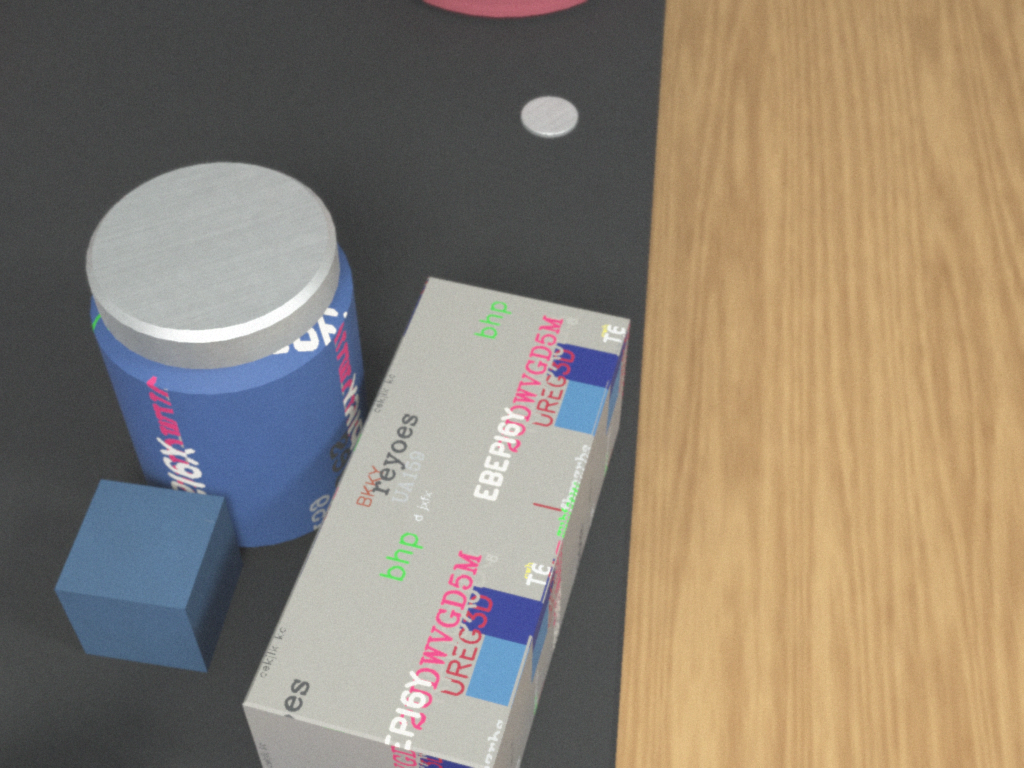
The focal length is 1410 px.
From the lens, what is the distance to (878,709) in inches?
46.54

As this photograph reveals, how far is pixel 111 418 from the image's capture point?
472 mm

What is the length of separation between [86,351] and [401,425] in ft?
0.487

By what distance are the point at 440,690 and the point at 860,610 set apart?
0.956 metres

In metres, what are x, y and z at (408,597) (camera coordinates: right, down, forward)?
(-0.027, 0.055, 0.366)

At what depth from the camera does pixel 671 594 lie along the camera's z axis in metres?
1.250

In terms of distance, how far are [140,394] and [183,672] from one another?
0.286ft

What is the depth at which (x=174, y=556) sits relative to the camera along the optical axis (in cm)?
39.5

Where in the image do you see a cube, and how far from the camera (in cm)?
[151,575], 39.1 cm

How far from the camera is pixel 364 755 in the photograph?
13.82 inches

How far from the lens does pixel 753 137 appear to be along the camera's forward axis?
5.327 ft

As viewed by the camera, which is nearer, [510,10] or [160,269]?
[160,269]

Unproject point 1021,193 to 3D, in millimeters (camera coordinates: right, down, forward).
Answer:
(564, -211, 1567)

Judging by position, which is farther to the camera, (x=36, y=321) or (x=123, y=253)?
(x=36, y=321)

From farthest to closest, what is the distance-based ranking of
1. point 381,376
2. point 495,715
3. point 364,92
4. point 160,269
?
1. point 364,92
2. point 381,376
3. point 160,269
4. point 495,715

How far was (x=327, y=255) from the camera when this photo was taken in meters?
0.379

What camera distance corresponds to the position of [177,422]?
1.267 feet

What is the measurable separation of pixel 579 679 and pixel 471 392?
90 millimetres
